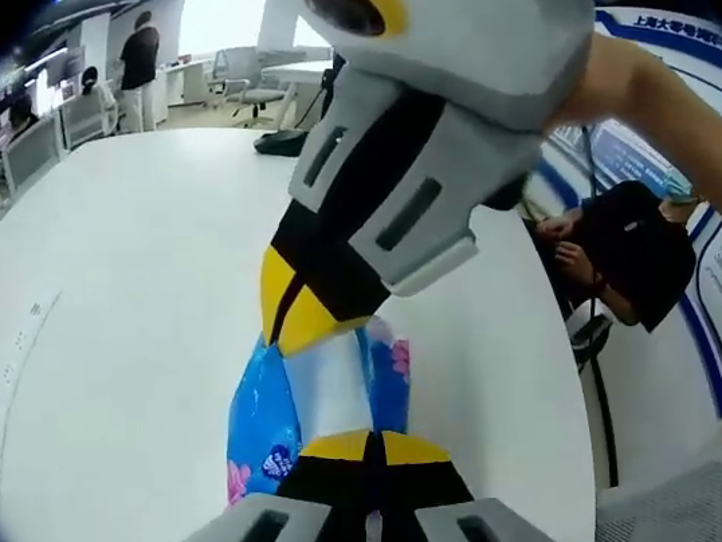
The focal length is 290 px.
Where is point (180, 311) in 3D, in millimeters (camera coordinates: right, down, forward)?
(-150, 30, 198)

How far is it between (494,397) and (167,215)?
1.282 feet

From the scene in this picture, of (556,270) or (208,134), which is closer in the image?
(208,134)

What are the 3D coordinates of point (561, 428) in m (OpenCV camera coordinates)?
(0.179, 0.136, 0.175)

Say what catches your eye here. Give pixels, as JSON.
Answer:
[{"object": "white table", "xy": [122, 299]}, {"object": "blue soft pack", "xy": [330, 387]}]

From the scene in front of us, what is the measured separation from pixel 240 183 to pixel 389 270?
0.328m

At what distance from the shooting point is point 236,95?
6.514 ft

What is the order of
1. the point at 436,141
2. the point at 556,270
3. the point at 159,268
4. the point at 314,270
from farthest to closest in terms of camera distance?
1. the point at 556,270
2. the point at 159,268
3. the point at 314,270
4. the point at 436,141

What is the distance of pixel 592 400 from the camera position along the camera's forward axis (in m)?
1.016

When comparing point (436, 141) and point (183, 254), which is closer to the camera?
point (436, 141)

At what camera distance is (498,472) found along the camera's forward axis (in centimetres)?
14.7

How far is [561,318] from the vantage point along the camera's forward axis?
0.274 metres

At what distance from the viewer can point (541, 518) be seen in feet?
0.384

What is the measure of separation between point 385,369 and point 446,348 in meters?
0.104

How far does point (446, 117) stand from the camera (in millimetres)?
73

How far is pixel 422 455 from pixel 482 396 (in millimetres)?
143

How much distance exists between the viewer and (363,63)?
78 millimetres

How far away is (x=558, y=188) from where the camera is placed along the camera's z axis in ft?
5.736
